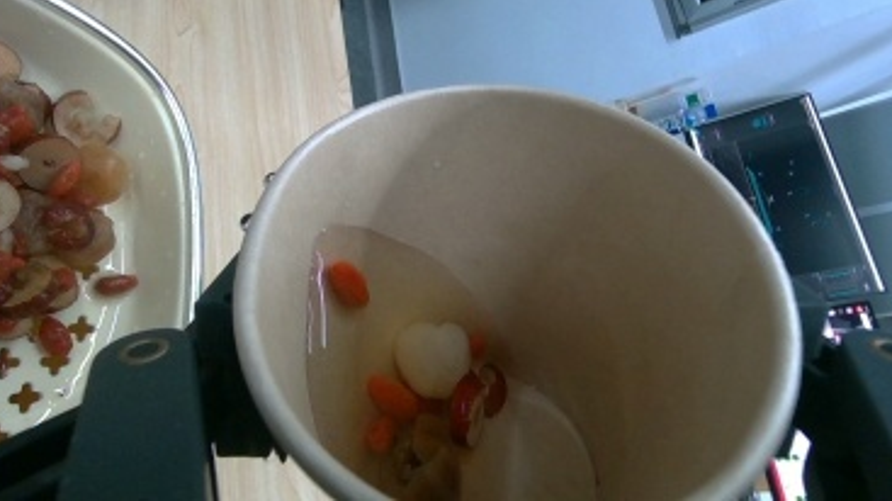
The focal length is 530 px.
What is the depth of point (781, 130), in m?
1.590
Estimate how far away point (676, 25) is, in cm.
135.4
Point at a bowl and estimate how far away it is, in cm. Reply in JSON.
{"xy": [514, 186], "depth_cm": 11.0}
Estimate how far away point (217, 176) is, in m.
0.347
